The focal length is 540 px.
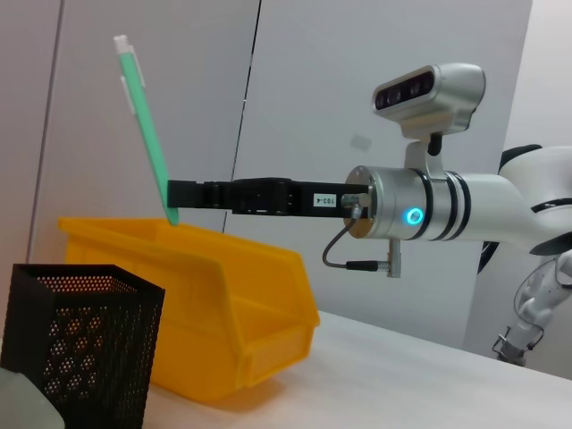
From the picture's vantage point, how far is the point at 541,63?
2.241 m

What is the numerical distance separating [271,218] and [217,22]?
309 millimetres

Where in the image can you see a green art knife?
(145,125)

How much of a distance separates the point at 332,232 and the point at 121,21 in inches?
17.47

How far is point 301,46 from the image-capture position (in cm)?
85.8

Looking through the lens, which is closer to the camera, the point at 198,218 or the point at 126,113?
the point at 126,113

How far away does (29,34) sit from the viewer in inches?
18.85

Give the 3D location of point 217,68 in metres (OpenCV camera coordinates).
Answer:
(-0.089, -0.213, 0.784)

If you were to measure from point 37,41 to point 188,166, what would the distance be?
0.298 meters

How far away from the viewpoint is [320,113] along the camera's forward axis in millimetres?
858

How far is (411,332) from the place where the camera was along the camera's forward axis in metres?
0.842

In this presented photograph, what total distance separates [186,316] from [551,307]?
164.8cm

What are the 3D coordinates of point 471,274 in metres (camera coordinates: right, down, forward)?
(0.286, 0.087, 0.817)

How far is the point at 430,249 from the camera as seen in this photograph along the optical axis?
2.721ft

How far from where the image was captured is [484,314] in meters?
2.354

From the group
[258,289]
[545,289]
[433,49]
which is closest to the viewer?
[258,289]

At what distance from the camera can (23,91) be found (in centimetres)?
48.5
